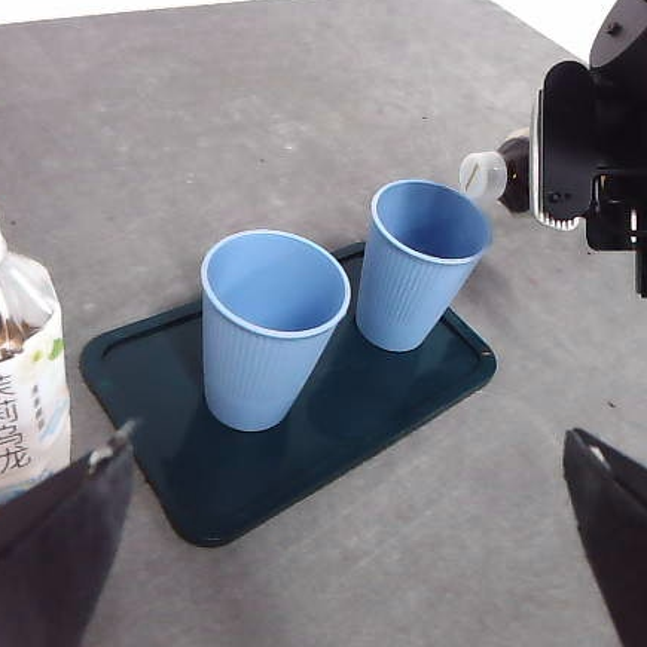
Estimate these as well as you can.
Which answer, left or right, is the true side of the gripper where the blue cup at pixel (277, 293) sits in the camera view?
Answer: left
To set a sponge in the opposite half of the image from the part of the tray at pixel (222, 479), should the robot put it in the right or left half?
Answer: right
